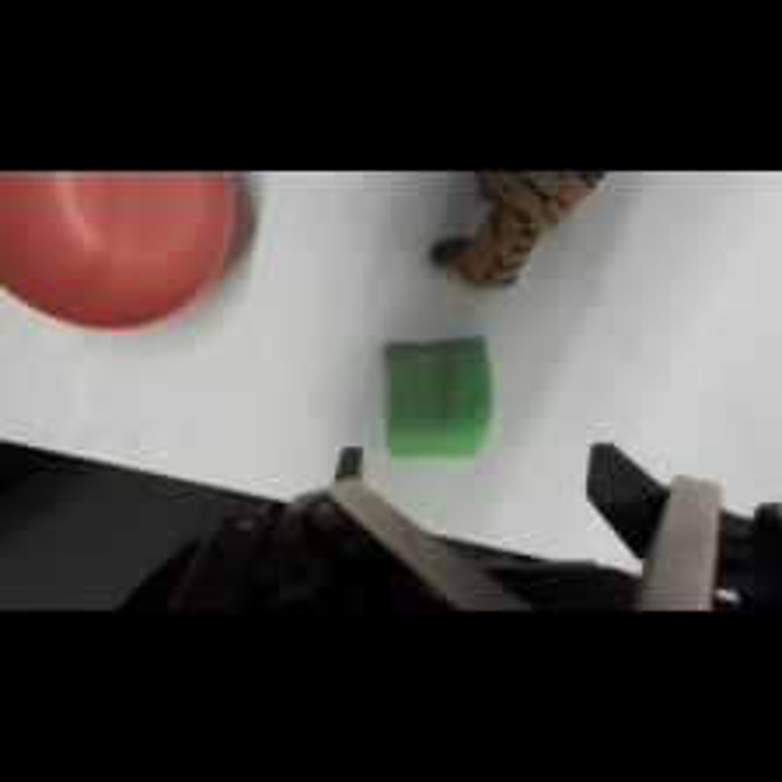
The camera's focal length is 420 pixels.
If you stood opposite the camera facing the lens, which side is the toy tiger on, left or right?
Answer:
left
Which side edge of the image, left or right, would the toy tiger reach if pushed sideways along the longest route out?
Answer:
left
